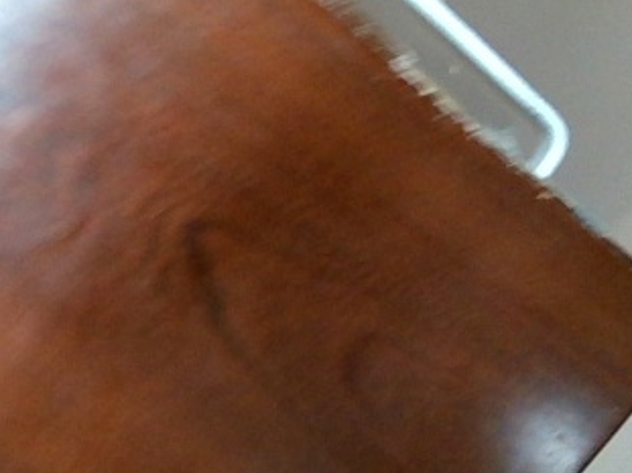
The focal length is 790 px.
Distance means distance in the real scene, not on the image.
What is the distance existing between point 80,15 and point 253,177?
3.45 inches

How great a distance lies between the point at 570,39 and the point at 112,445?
418mm

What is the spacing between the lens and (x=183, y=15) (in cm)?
29.0

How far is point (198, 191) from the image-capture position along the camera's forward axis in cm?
30.6

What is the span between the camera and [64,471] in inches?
12.47

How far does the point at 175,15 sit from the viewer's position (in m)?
0.29

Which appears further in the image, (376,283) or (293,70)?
(376,283)

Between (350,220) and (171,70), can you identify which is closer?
(171,70)

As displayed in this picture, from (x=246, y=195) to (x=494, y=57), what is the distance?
299 mm

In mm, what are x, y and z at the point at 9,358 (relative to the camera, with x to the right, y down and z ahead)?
(-122, 48, 300)

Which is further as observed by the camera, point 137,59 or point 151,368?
point 151,368

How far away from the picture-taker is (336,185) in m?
0.32

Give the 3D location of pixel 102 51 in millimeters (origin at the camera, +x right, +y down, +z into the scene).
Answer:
(-78, -67, 285)

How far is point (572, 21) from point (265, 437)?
0.38 meters

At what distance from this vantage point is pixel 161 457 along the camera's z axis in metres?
0.33

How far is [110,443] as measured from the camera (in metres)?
0.32

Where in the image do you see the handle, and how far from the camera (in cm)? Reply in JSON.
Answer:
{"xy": [458, 35], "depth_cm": 53.9}

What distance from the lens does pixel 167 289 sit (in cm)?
31.1
